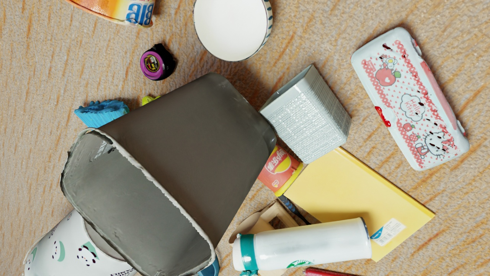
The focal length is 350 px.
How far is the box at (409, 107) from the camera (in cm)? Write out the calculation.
Opposite edges: (375, 38), (444, 163)
Real span ~ 19.6 cm
Span in pixels = sqrt((444 - 375)**2 + (163 - 38)**2) = 143 px
Distance from the camera = focal length * real span / span in pixels = 350 * 19.6 / 143 = 48.0 cm
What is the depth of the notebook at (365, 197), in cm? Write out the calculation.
Opposite edges: (305, 166), (406, 238)
Real span ~ 21.3 cm
Span in pixels = sqrt((406 - 305)**2 + (238 - 166)**2) = 124 px
Distance from the camera = focal length * real span / span in pixels = 350 * 21.3 / 124 = 60.1 cm
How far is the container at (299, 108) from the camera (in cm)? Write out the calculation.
Opposite edges: (283, 85), (333, 149)
Real span ~ 12.2 cm
Span in pixels = sqrt((333 - 283)**2 + (149 - 85)**2) = 81 px
Distance from the camera = focal length * real span / span in pixels = 350 * 12.2 / 81 = 52.7 cm
